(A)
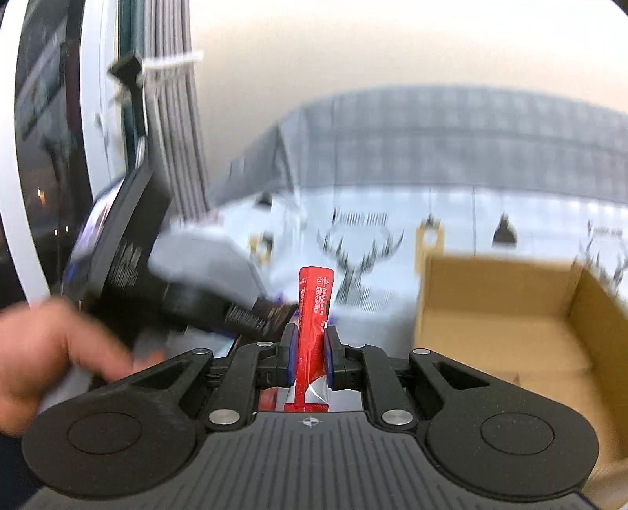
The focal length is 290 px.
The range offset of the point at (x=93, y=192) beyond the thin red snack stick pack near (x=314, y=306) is 76.0 centimeters.
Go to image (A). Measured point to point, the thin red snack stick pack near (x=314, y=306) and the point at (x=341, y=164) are 61.9 centimeters apart.
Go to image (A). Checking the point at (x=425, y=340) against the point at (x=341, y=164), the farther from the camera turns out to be the point at (x=341, y=164).
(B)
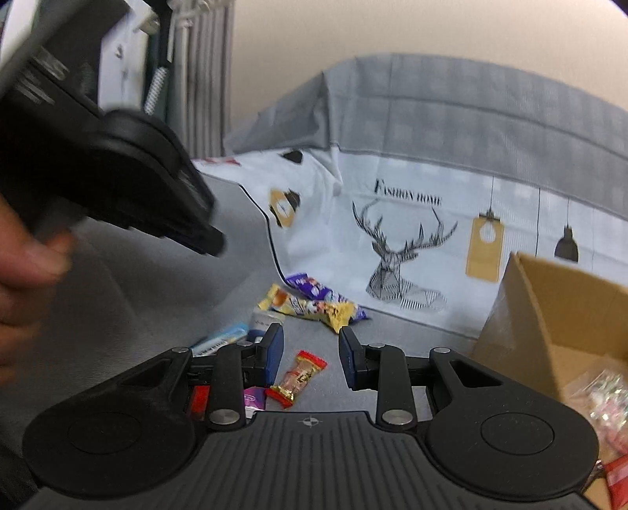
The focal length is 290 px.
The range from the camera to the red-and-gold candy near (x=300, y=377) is 28.1 centimeters.
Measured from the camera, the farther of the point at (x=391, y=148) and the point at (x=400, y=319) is the point at (x=391, y=148).
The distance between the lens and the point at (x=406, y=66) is 49.5 centimeters.
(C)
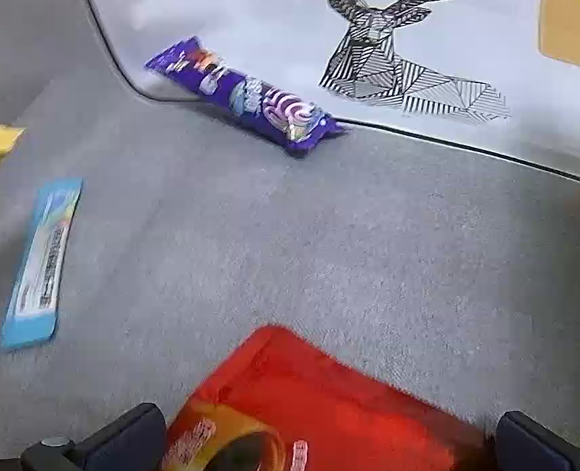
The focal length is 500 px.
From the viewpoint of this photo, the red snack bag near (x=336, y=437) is 14.1 centimeters away.
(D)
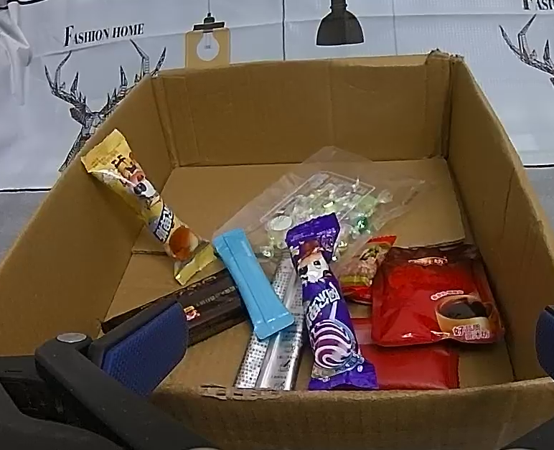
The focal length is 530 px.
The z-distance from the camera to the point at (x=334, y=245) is 35.2 centimeters.
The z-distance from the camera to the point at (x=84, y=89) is 70.5 centimeters.
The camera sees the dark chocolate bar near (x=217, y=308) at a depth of 35.7 centimeters.
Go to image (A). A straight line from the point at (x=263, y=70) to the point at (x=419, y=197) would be 67.9 centimeters long.
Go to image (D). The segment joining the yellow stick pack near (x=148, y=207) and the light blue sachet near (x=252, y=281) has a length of 9.5 centimeters.
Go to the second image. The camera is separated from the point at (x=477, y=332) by 35.7 centimeters.
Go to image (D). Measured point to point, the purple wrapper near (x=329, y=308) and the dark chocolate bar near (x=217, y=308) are 8.3 centimeters apart.
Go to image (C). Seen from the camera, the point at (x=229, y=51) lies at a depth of 36.1 centimeters.
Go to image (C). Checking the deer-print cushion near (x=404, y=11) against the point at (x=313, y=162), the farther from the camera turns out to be the deer-print cushion near (x=404, y=11).
